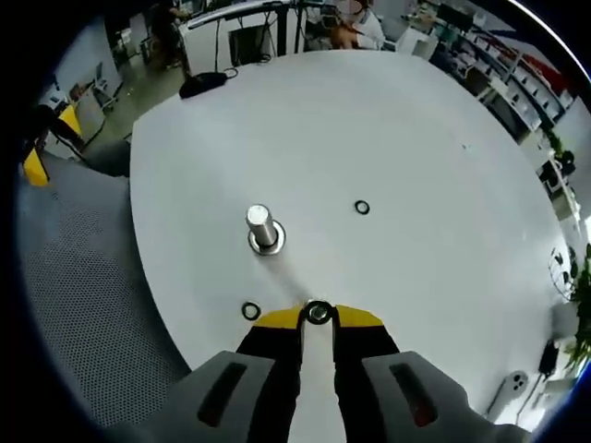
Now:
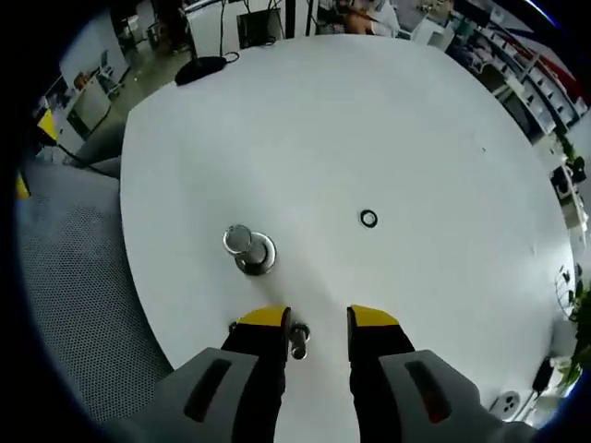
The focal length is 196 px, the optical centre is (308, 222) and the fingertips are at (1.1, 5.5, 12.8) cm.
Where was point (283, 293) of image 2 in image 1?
[291, 272]
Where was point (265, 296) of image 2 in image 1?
[275, 277]
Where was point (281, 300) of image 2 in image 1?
[290, 278]
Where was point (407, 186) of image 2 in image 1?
[394, 181]
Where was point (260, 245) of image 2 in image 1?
[272, 225]
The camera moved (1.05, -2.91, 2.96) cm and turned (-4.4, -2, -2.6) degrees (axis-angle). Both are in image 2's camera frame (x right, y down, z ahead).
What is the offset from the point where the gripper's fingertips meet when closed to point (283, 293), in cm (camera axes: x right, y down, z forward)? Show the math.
Same point in image 1: (291, 272)
Lens distortion: small
Corrected for the turn = (291, 272) rotated by (4.4, 2, 2.6) degrees = (296, 255)
Shift in y = 255 − 293 = -38 px
Pixels from centre = 255 − 222 = 33 px
Depth = (focal length × move down − pixels from centre × move ahead) ÷ shift = (196 × (-2.91) − 33 × 2.96) ÷ (-38) = (-570.36 − 97.68) ÷ (-38) = -668.04 ÷ (-38) = 17.6 cm
Right of the camera ≈ -2.4 cm
Down from the camera ≈ 6.8 cm
From the fingertips = (right, down, depth) − fingertips = (-2.4, 6.8, 17.6) − (1.1, 5.5, 12.8) = (-3.5, 1.3, 4.8) cm
Is that point where the fingertips would close? no
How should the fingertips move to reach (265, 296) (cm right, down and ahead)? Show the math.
Same point in image 1: (275, 277)
Lens distortion: too large to triangulate
Depth ≈ 16.6 cm
Right of the camera ≈ -3.9 cm
Down from the camera ≈ 6.8 cm
From the fingertips = (right, down, depth) − fingertips = (-3.9, 6.8, 16.6) − (1.1, 5.5, 12.8) = (-5.0, 1.3, 3.8) cm
Is that point where the fingertips would close? no
